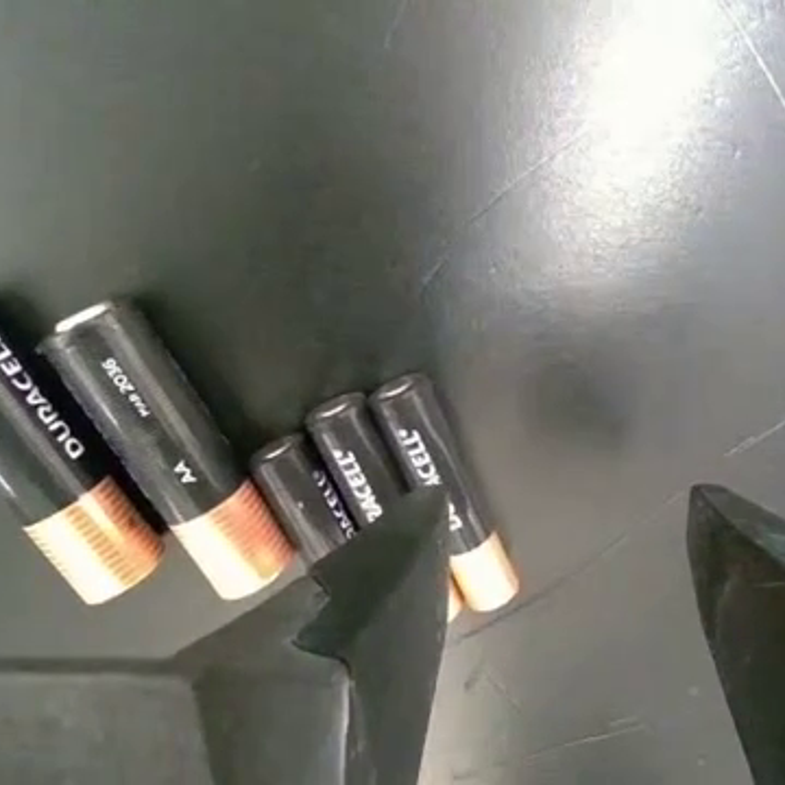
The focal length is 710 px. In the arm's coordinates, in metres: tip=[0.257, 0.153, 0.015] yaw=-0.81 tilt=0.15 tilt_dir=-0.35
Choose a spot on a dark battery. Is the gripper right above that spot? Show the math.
Dark battery: pixel (408, 411)
Spot straight below the gripper: (539, 463)
Offset right in the picture ~ -0.023 m
Offset up in the picture ~ 0.014 m
Picture right, in the arm's axes = (cos(yaw), sin(yaw)) = (cos(-0.81), sin(-0.81)) = (0.689, -0.724)
Picture up, in the arm's axes = (-sin(yaw), cos(yaw)) = (0.724, 0.689)
Move = offset right * picture right + offset up * picture up = -0.023 * (0.689, -0.724) + 0.014 * (0.724, 0.689) = (-0.006, 0.026) m
Target = tip + move = (0.257, 0.153) + (-0.006, 0.026) = (0.251, 0.179) m
Length of the move = sqrt((-0.006)**2 + 0.026**2) = 0.027 m
Lined up (within 0.02 m)? 0.027 >= 0.02, so no
